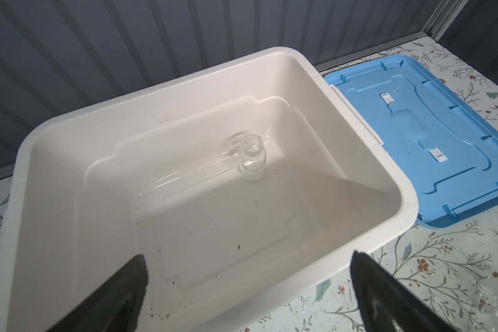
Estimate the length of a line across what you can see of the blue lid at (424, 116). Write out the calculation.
Real size ≈ 34.2 cm
Endpoints: (386, 57), (486, 209)
Apparent size = √((486 - 386)² + (209 - 57)²) = 182 px
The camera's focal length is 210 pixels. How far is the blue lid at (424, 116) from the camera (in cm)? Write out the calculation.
Distance = focal length · real size / apparent size = 210 · 34.2 / 182 = 39.5 cm
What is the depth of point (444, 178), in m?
0.358
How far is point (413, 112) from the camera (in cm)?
42.6
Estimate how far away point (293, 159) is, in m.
0.360
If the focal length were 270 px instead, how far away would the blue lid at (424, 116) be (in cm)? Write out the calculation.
Distance = focal length · real size / apparent size = 270 · 34.2 / 182 = 50.7 cm
